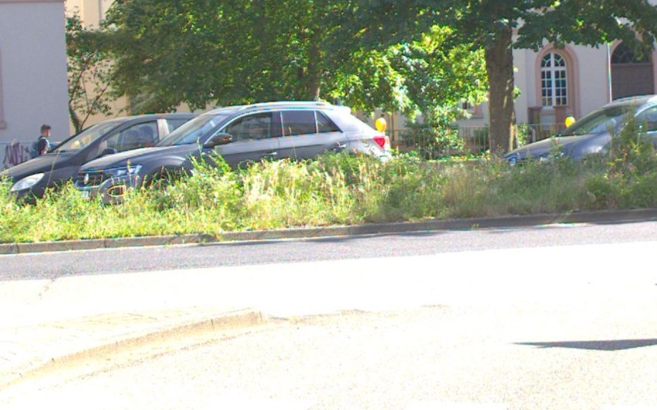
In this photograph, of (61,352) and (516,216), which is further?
(516,216)

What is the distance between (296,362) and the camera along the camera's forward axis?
14.8 metres

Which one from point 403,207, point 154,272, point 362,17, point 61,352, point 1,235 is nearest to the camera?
point 61,352

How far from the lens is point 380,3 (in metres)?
56.6

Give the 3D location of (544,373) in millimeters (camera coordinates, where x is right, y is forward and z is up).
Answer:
(1256, 14270, -973)

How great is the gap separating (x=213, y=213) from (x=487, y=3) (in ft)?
81.3

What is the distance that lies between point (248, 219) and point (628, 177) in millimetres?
5085

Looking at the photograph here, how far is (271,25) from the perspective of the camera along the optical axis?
2282 inches

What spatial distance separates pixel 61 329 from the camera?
1718 cm

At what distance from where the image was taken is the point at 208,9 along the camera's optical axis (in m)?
60.9

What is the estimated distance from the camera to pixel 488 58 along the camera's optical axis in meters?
58.8

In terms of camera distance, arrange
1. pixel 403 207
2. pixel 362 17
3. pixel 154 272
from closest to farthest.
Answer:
pixel 154 272 → pixel 403 207 → pixel 362 17

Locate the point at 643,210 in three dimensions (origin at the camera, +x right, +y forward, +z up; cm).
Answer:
(387, 3011, -7)

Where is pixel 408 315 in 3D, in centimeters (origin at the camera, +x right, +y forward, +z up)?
(59, 1814, -81)

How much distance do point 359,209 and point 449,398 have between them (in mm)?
15656

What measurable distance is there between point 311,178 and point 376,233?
1.30m

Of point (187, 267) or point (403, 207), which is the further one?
point (403, 207)

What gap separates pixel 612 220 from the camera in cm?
2978

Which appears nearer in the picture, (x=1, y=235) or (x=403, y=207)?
(x=1, y=235)

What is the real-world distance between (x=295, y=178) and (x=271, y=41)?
101 feet

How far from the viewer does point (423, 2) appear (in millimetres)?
50020

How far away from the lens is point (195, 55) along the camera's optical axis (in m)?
59.6

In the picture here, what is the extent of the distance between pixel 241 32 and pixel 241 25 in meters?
0.39
